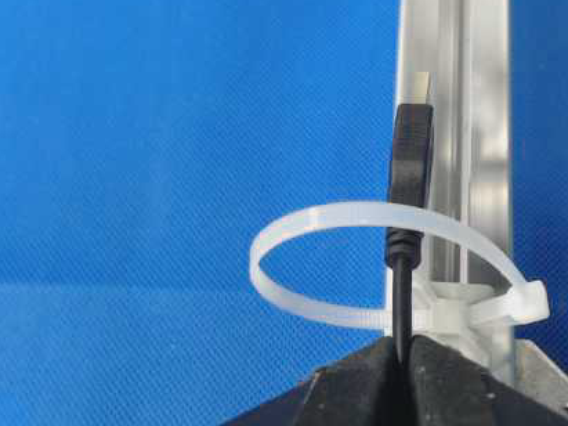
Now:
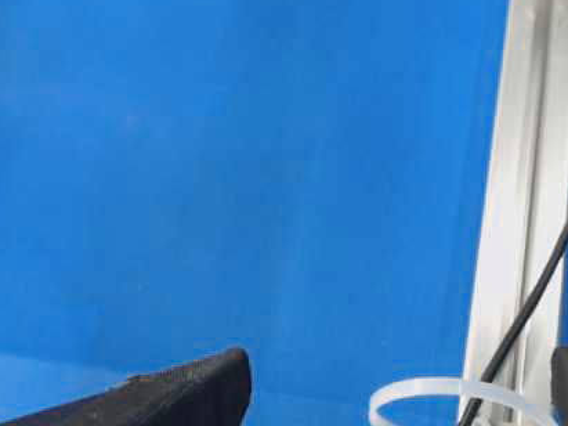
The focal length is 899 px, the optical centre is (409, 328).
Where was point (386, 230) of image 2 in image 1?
[283, 77]
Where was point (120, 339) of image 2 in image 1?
out of view
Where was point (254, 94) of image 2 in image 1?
out of view
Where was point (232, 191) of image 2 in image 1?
[85, 49]
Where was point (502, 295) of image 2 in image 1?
hidden
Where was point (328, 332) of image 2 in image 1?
[217, 207]
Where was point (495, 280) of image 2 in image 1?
hidden
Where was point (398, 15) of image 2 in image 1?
out of view
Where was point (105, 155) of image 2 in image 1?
out of view
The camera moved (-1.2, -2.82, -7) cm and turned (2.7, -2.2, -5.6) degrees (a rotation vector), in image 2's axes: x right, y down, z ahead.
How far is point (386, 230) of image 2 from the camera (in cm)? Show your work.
In image 1: (283, 77)
Lens distortion: small
With the camera's turn undone = (283, 77) rotated by (-2.7, 2.2, 5.6) degrees = (342, 114)
Parallax in y = 114 - 230 = -116 px
Pixels from centre = 114 - 328 = -214 px
Depth = (focal length * move down - pixels from centre * move ahead) / parallax = (899 * (-2.82) - (-214) * (-7)) / (-116) = (-2535.18 - 1498) / (-116) = -4033.18 / (-116) = 34.8 cm
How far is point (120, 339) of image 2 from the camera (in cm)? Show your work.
In image 1: out of view, so can't triangulate
Depth: about 32.7 cm
